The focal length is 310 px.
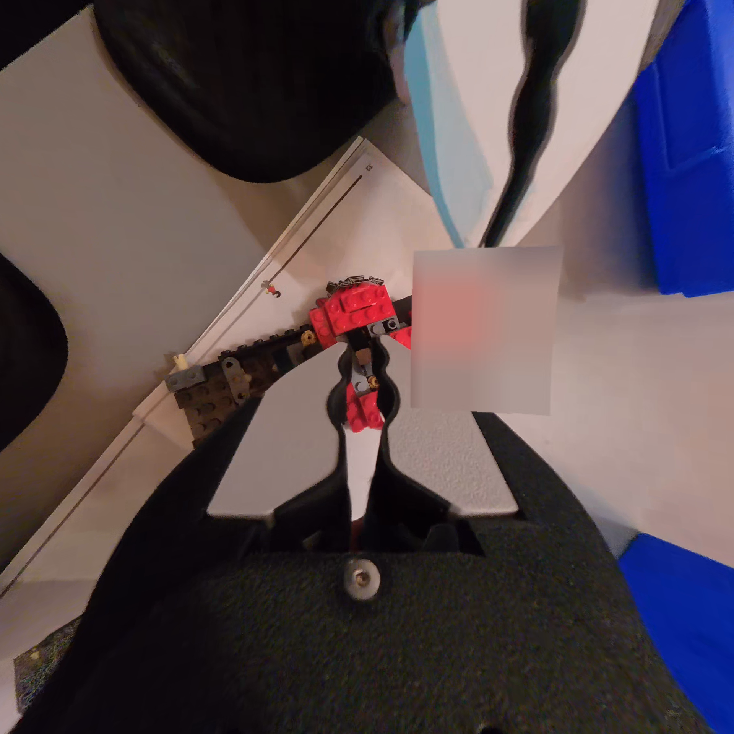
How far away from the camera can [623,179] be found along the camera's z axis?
19.6 centimetres

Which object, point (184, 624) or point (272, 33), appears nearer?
point (184, 624)

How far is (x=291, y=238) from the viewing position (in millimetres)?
167

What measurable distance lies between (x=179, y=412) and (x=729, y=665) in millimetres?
272

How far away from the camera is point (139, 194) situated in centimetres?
15.6

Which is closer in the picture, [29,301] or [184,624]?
[184,624]

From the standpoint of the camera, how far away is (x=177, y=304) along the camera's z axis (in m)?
0.159

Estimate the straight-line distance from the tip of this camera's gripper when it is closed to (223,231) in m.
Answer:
0.098

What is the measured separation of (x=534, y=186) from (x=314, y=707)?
0.116 m

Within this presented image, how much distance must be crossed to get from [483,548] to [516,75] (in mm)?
107

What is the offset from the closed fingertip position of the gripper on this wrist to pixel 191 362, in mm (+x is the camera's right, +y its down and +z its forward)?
(-89, 7, 15)

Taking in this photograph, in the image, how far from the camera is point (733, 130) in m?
0.137

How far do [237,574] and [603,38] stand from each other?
0.471 feet

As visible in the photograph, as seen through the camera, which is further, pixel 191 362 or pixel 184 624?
pixel 191 362

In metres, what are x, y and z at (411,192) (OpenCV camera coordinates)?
(0.025, -0.100, 0.176)

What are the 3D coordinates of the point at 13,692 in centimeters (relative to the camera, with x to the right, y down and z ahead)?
(-17.0, 15.6, 14.8)

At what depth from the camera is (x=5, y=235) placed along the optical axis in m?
0.147

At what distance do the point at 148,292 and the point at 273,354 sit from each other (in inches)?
2.78

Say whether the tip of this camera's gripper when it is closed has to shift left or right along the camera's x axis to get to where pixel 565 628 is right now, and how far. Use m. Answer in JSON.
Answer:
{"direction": "right", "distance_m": 0.029}

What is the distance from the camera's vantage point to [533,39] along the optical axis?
0.088m

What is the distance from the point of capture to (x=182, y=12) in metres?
0.139

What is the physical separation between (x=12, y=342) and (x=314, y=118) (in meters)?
0.173

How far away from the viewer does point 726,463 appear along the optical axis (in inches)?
8.22

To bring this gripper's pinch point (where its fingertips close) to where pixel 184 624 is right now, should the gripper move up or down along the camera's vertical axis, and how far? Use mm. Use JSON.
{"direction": "down", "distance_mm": 47}

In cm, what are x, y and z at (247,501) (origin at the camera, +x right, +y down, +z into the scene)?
(-2.5, 2.9, 6.5)
